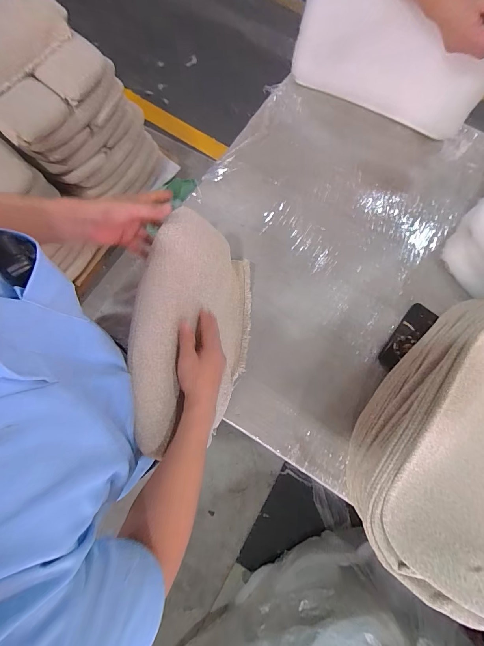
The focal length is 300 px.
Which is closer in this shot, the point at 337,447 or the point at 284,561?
the point at 337,447

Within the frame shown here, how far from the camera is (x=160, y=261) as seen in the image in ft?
1.659

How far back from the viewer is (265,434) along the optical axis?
0.630 meters

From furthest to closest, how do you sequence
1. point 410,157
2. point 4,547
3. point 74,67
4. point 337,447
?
point 74,67
point 410,157
point 337,447
point 4,547

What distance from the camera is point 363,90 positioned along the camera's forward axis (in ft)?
2.609

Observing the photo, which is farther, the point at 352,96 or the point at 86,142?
the point at 86,142

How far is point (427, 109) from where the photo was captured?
2.500 feet

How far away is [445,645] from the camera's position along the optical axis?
3.000 feet

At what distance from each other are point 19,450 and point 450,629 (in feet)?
4.772

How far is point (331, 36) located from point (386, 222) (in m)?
0.470

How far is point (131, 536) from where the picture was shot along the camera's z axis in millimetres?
355

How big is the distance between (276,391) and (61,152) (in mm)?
1137

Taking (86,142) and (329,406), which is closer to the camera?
(329,406)

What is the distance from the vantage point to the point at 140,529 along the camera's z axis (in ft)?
1.186

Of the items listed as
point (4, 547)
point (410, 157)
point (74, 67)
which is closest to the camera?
point (4, 547)

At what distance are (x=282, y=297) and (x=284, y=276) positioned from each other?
0.055m

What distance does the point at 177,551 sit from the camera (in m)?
0.357

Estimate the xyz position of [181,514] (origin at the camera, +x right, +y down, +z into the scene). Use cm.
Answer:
(-7.8, 24.7, 38.5)

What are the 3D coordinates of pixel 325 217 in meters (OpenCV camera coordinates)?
(0.209, -0.263, 0.744)

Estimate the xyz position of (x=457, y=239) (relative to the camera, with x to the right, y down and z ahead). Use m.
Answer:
(0.493, -0.191, 0.681)

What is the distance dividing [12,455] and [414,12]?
0.982 meters

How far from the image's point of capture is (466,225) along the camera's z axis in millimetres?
659

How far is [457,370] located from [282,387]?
31.5 centimetres
